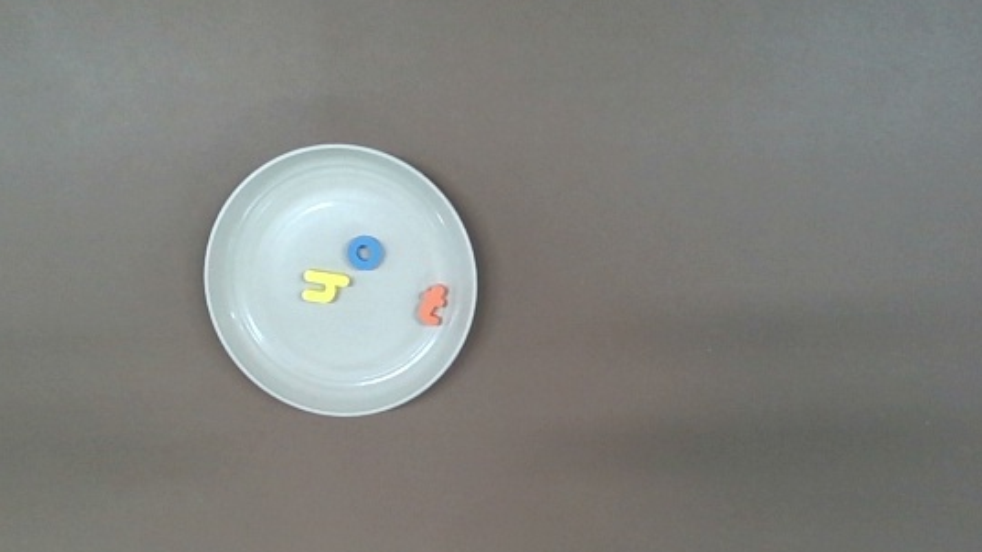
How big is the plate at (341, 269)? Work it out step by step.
Real span: about 19.9 cm
Edges: (205, 280), (476, 280)
Span in the image = 476 - 205 = 271 px
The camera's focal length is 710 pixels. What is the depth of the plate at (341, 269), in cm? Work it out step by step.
Distance from the camera = focal length * real span / span in the image = 710 * 19.9 / 271 = 52.1 cm
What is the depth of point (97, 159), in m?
0.525
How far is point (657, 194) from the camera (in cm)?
50.7
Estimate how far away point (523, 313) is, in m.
0.538
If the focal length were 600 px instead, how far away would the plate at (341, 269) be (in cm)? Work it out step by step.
Distance from the camera = focal length * real span / span in the image = 600 * 19.9 / 271 = 44.1 cm
